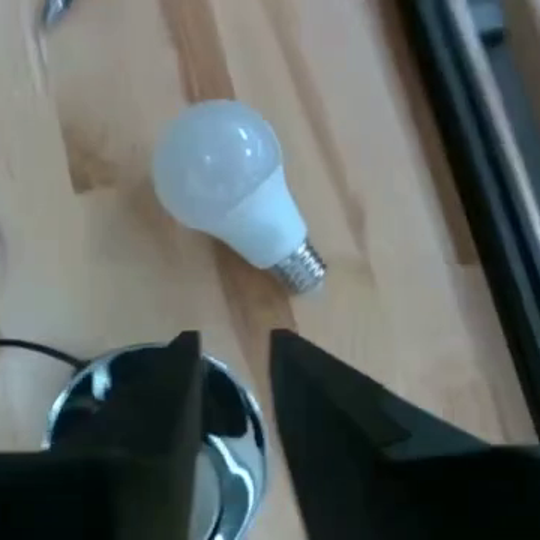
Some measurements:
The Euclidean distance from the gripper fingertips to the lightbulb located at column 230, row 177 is 0.106 m.
